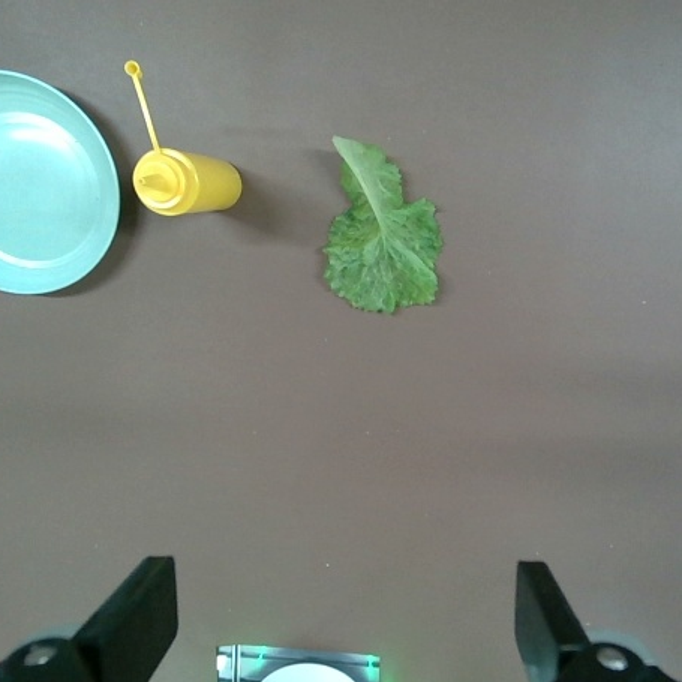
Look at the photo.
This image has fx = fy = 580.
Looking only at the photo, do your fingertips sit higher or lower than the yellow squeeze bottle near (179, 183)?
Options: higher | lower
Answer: lower
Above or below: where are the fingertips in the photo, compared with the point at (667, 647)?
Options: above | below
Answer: above
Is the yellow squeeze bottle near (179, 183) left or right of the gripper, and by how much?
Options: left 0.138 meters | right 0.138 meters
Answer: left 0.138 meters
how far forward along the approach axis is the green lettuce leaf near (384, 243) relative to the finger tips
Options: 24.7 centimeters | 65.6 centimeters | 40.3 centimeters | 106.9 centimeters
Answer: 40.3 centimeters
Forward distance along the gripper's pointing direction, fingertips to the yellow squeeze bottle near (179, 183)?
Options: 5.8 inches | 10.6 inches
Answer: 10.6 inches
